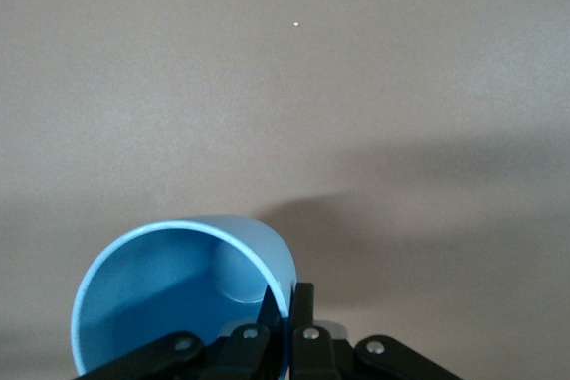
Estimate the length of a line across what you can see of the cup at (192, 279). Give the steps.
Physical span ≈ 8.6 cm
Opposite edges: (72, 309), (290, 256)
Span in the image = √((290 − 72)² + (309 − 256)²) = 224 px
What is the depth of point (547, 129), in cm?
25.2
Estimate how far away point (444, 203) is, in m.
0.257
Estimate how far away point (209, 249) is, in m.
0.218
